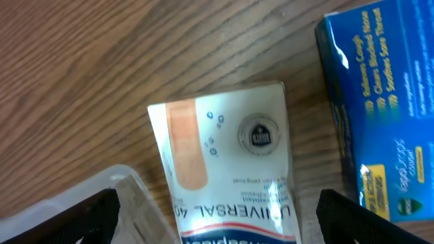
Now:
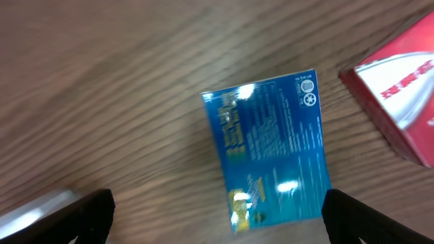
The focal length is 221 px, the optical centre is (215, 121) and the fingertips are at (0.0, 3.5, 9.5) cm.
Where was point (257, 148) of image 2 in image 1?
[420, 97]
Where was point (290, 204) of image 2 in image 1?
out of view
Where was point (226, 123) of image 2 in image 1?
[368, 59]
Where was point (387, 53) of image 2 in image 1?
out of view
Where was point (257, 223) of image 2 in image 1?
[405, 214]
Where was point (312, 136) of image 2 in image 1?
out of view
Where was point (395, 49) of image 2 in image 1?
out of view
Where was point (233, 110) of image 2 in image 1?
[379, 37]
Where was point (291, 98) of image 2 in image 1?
out of view
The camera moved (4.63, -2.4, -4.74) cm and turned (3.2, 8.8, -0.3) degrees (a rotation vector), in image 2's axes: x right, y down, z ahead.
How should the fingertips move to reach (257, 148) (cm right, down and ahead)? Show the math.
Match in image 1: (420, 97)
Lens distortion: small
With the camera's turn undone = (420, 97) rotated by (-3.2, -8.8, 0.3) degrees = (364, 112)
Disparity in x = 364 - 257 = 107 px
Pixels from centre = 364 - 215 = 149 px
Depth = (focal length * move right - pixels from centre * move ahead) / disparity = (221 * 4.63 - 149 * (-4.74)) / 107 = (1023.23 - (-706.26)) / 107 = 1729.49 / 107 = 16.2 cm
Right of the camera = (x - centre x) * depth / focal length = (257 - 215) * 16.2 / 221 = 3.1 cm
Down from the camera = (y - centre y) * depth / focal length = (148 - 121) * 16.2 / 221 = 2.0 cm
From the fingertips = (right, down, depth) - fingertips = (3.1, 2.0, 16.2) - (0.0, 3.5, 9.5) = (3.1, -1.5, 6.7) cm
Would the fingertips close on that exact spot? no
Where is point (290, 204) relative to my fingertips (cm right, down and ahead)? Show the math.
Match in image 1: out of view, so can't triangulate
Depth ≈ 16.4 cm
Right of the camera = (x - centre x) * depth / focal length = (290 - 215) * 16.4 / 221 = 5.6 cm
Down from the camera = (y - centre y) * depth / focal length = (204 - 121) * 16.4 / 221 = 6.2 cm
From the fingertips = (right, down, depth) - fingertips = (5.6, 6.2, 16.4) - (0.0, 3.5, 9.5) = (5.6, 2.7, 6.9) cm
Would the fingertips close on that exact spot? no
